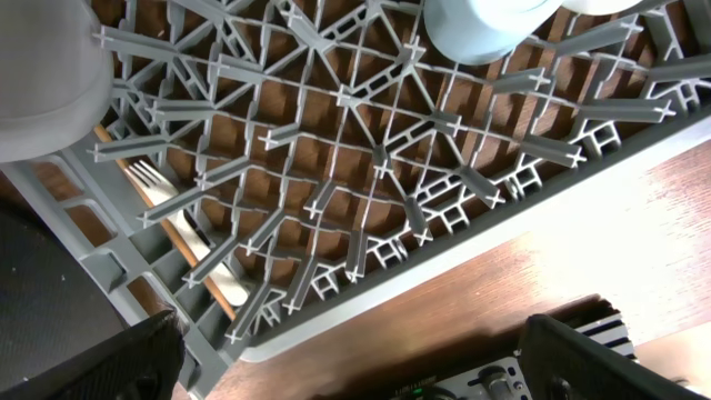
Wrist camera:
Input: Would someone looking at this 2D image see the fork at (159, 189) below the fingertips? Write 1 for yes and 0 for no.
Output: 0
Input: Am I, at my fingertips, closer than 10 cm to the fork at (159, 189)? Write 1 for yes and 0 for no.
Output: 0
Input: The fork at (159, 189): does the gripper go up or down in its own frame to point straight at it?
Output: down
